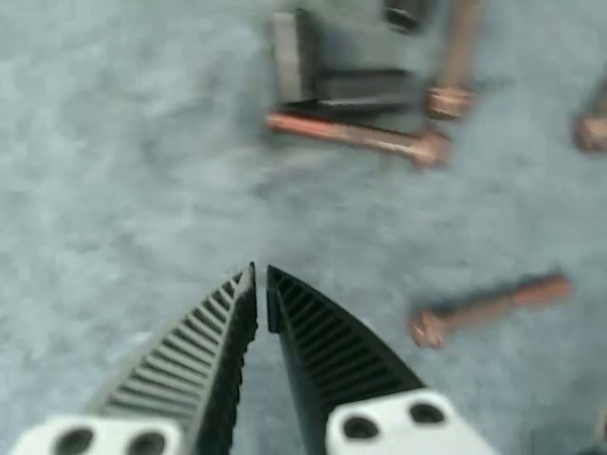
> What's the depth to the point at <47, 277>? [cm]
approximately 18.6 centimeters
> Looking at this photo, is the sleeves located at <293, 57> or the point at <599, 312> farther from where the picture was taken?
the point at <599, 312>
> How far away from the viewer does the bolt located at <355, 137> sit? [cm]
approximately 17.6 centimeters
